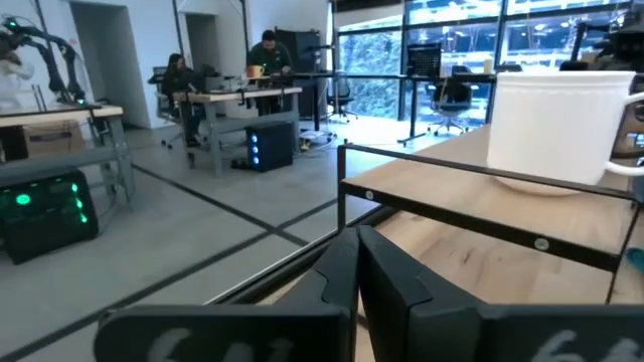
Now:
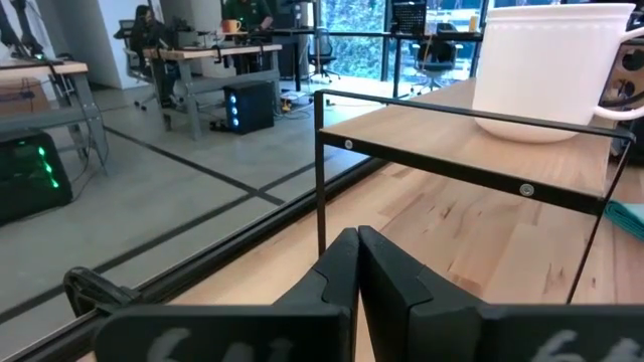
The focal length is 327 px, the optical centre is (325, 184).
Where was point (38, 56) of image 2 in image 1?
[80, 101]
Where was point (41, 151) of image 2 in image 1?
[74, 187]
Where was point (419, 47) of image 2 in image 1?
[434, 89]
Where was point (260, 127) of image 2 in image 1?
[279, 165]
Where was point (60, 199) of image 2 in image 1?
[87, 233]
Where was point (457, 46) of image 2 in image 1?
[472, 87]
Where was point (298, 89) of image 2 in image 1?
[317, 129]
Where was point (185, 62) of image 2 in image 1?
[211, 105]
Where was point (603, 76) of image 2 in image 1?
[610, 137]
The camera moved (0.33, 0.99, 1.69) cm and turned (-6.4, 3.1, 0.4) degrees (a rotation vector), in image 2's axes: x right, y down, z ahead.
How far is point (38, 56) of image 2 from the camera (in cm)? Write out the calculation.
Same point in image 1: (80, 101)
Lens distortion: small
With the camera's turn undone = (80, 101) rotated by (6.4, -3.1, -0.4) degrees = (41, 58)
Shift in x = 41 − 38 = 3 px, too small to triangulate
Depth by eye ≈ 226.4 cm
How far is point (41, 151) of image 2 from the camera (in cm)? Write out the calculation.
Same point in image 1: (74, 187)
Lens distortion: small
With the camera's turn undone = (74, 187) rotated by (6.4, -3.1, -0.4) degrees = (43, 152)
Shift in x = 43 − 41 = 2 px, too small to triangulate
Depth by eye ≈ 207.2 cm
